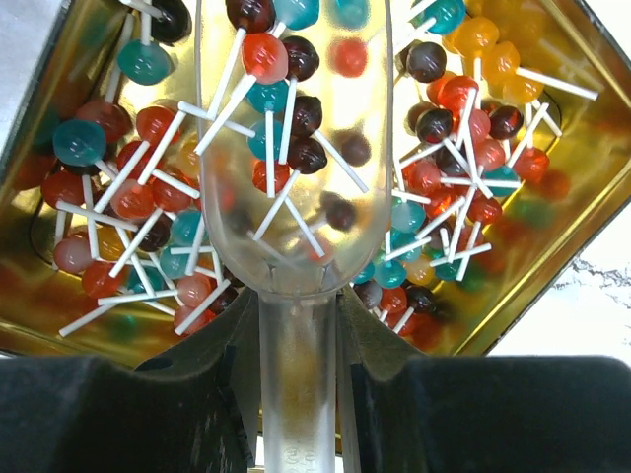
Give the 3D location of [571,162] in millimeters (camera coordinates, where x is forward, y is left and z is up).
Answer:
(156, -103, 32)

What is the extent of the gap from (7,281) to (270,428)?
0.327 feet

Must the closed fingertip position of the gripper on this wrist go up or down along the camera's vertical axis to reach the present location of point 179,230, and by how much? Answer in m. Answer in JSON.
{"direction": "up", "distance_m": 0.023}

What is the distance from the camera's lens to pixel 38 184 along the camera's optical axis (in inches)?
5.18

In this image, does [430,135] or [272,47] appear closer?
[272,47]

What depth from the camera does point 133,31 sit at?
12.7cm

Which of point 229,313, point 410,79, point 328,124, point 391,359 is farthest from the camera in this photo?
point 410,79

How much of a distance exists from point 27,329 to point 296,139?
4.18 inches

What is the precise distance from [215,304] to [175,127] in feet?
0.233

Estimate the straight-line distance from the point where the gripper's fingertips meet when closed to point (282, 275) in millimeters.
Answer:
26

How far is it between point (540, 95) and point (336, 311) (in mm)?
125

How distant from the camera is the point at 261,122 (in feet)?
0.416

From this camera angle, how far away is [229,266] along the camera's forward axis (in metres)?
0.124

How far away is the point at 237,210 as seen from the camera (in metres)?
0.128

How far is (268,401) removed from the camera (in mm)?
123

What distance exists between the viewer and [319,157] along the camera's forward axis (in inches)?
5.18

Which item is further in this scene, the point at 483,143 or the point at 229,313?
the point at 483,143

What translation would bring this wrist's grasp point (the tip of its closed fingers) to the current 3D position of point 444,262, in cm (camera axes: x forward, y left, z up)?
(2.4, -6.2, 0.9)

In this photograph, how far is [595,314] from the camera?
0.778 ft

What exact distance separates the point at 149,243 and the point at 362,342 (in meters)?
0.095

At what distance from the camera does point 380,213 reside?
0.411 feet

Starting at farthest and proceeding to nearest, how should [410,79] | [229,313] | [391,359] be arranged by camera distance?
[410,79] > [229,313] > [391,359]

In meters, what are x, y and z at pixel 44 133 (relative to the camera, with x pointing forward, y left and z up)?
(0.107, 0.077, 0.030)

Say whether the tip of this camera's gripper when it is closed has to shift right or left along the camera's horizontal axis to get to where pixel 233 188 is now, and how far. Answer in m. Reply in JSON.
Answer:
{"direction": "left", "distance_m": 0.022}

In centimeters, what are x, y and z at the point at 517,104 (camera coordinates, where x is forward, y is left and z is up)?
(15.6, -8.1, 5.5)

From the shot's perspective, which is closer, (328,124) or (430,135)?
(328,124)

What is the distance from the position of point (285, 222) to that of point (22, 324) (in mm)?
90
